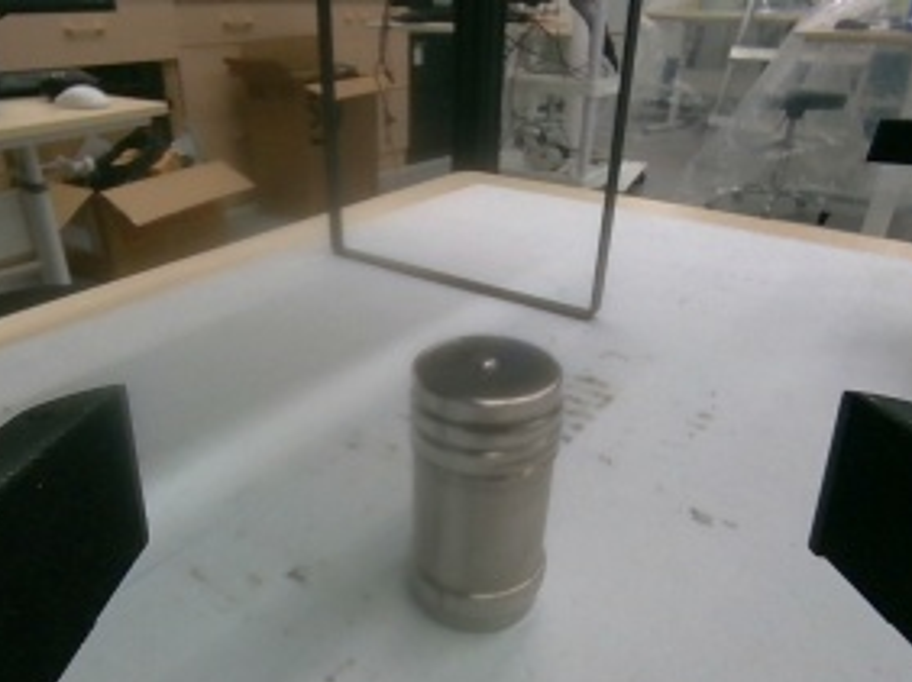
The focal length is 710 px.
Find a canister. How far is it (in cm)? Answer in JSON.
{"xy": [483, 486], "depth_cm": 18.2}
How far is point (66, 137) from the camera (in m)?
1.232
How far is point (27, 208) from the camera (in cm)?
159.9
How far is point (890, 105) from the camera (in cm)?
248.6
